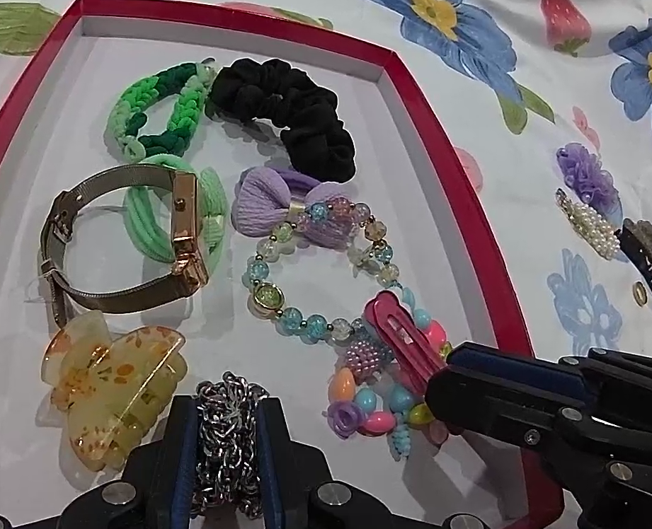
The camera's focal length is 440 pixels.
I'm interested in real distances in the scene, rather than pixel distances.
* **est. distance the point at [223, 48] to the point at [141, 8]:** 5.8 cm
* **the point at [149, 208] to the point at [158, 182] dist:** 1.1 cm
* **pearl clip in view:** yes
* **pink hair clip position in the image:** [403, 337]
* **black scrunchie (x, y):** [289, 116]
